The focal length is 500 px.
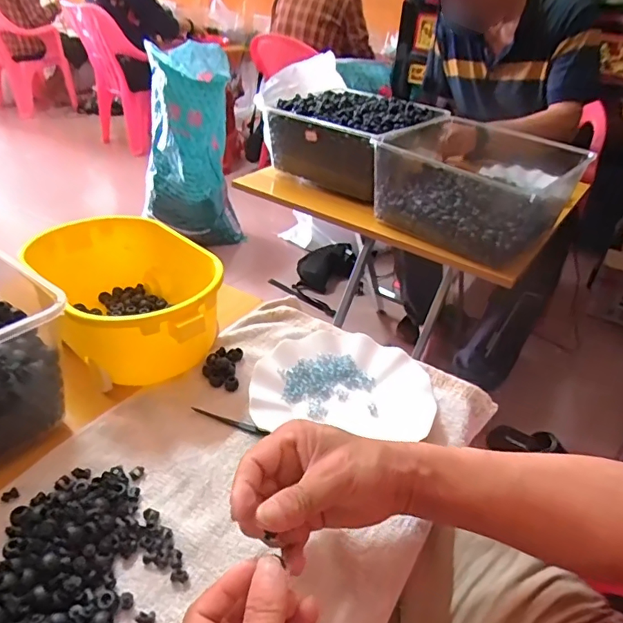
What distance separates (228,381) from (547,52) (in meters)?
1.512

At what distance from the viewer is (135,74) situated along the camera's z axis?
2394 millimetres

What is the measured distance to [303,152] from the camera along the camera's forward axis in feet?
3.343

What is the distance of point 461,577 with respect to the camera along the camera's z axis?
1.385ft

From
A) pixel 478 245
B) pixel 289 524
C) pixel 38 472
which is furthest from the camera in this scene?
pixel 478 245

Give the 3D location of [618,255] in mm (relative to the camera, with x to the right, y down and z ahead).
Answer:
(940, -170, 1524)

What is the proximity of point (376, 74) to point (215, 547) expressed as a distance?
5.630 ft

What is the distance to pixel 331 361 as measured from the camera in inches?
21.90

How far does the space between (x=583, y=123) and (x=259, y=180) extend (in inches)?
39.46

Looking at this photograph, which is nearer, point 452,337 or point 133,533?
point 133,533

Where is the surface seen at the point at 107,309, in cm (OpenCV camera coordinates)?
(-25.5, -0.2, 62.1)

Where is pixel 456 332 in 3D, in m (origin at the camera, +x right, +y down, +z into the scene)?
(0.442, 0.064, 1.515)

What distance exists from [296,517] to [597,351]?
148.0 cm

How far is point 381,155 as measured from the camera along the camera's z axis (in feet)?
2.736

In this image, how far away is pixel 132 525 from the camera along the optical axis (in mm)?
392

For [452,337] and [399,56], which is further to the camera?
[399,56]

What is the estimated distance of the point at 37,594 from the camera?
334mm

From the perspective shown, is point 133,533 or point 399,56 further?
point 399,56

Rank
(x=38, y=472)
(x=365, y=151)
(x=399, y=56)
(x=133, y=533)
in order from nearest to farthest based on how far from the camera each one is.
(x=133, y=533), (x=38, y=472), (x=365, y=151), (x=399, y=56)

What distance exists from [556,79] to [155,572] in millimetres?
1582

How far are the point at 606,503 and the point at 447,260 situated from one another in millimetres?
558

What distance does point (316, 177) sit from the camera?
105.1 cm

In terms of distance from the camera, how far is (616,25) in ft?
4.723
